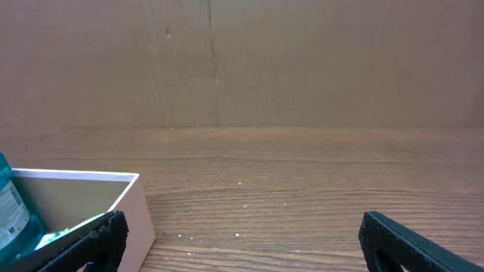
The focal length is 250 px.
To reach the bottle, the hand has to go left.
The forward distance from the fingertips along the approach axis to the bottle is 140 millimetres.
